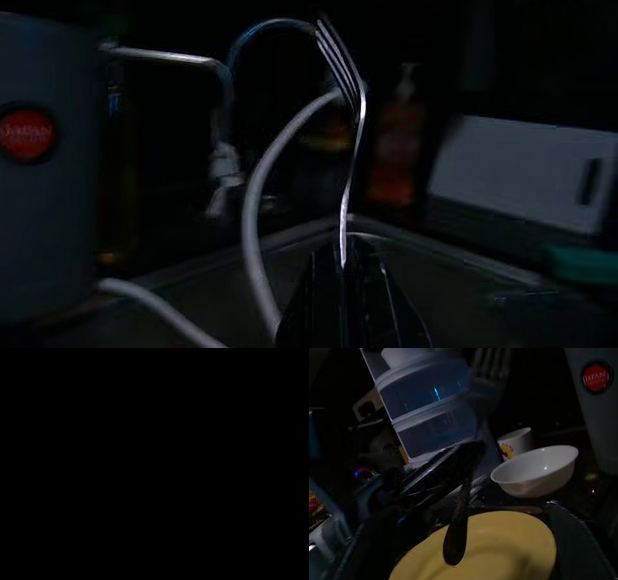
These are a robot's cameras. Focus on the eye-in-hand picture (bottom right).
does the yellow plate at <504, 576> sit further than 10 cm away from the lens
yes
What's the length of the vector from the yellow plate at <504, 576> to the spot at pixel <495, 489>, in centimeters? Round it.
27 cm
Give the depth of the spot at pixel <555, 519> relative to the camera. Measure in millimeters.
100 mm
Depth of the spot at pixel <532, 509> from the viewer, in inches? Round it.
16 in
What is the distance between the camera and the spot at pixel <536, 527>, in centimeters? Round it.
31 cm
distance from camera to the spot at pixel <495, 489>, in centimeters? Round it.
53 cm
